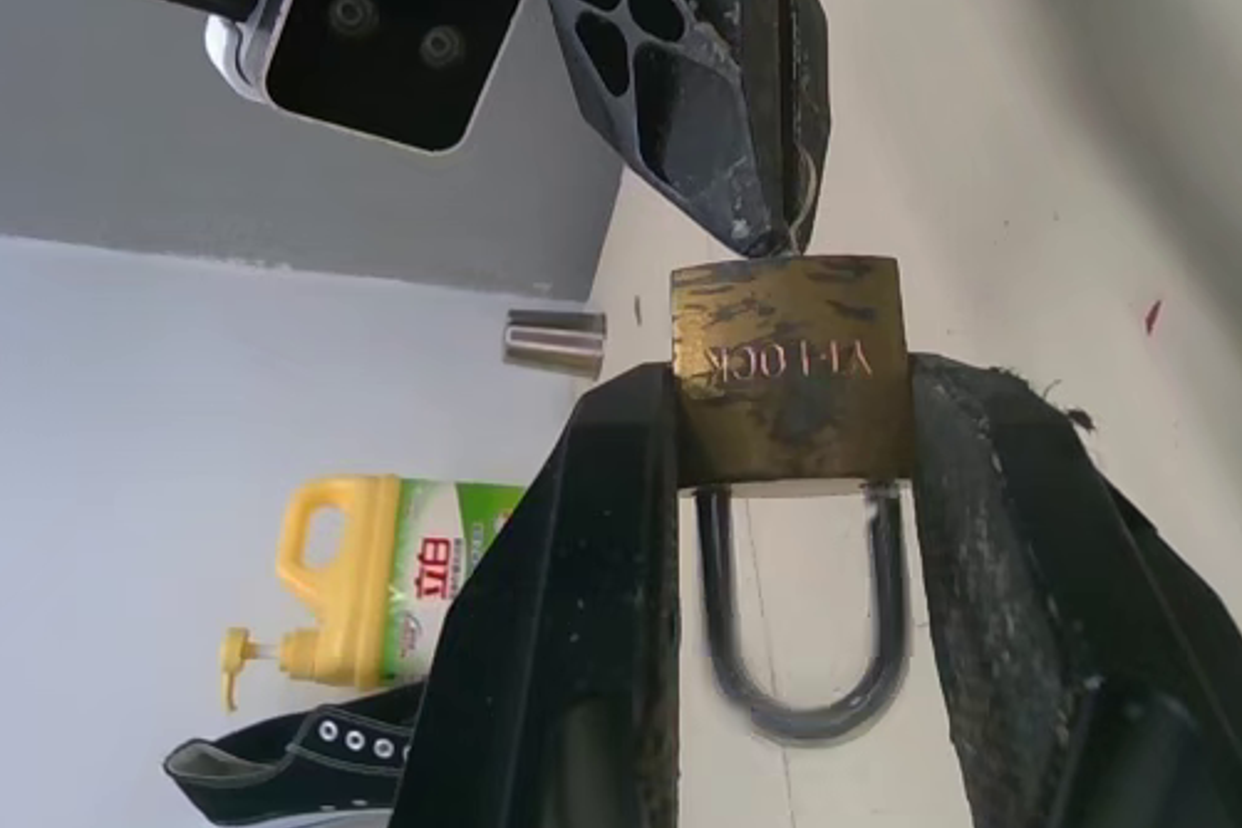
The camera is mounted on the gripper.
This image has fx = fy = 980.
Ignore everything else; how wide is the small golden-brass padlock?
0.022 m.
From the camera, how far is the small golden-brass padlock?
0.095 m.
